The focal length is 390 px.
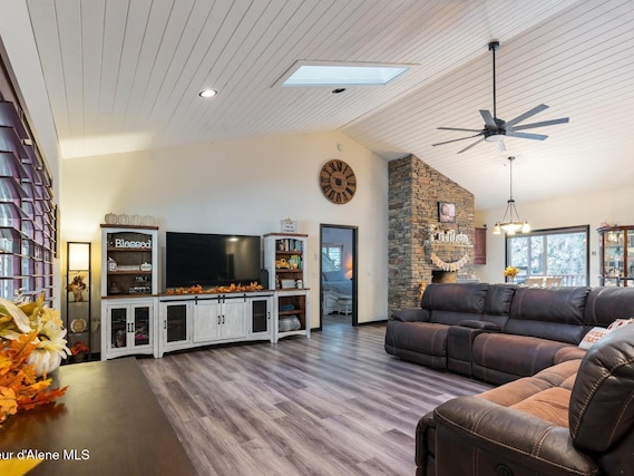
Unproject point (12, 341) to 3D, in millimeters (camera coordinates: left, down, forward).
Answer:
(764, 261, 1011)

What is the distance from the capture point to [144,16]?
7.78 ft

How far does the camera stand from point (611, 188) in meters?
7.33

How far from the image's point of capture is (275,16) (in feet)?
9.04

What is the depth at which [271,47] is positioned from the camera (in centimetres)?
321

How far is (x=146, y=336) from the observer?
531cm

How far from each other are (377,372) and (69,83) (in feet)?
13.2

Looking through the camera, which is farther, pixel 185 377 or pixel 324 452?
pixel 185 377

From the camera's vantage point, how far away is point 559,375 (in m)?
2.54

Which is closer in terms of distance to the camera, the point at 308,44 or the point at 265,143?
the point at 308,44

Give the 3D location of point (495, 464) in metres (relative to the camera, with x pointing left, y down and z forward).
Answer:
(-0.67, 0.84, 1.43)

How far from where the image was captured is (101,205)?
5.46m

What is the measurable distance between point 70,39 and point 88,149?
2.98 metres

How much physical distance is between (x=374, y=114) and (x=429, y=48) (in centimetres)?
264

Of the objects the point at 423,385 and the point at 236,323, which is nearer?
the point at 423,385

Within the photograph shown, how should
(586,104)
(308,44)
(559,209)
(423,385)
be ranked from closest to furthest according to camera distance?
(308,44)
(423,385)
(586,104)
(559,209)

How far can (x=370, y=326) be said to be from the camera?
25.5 ft

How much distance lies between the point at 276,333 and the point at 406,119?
4206 millimetres

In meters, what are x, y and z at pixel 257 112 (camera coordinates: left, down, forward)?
(0.75, -1.62, 5.05)

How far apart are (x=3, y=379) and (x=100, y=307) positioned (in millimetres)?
4811

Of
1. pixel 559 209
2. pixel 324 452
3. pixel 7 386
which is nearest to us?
pixel 7 386

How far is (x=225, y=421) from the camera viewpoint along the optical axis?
315cm

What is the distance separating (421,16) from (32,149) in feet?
10.2
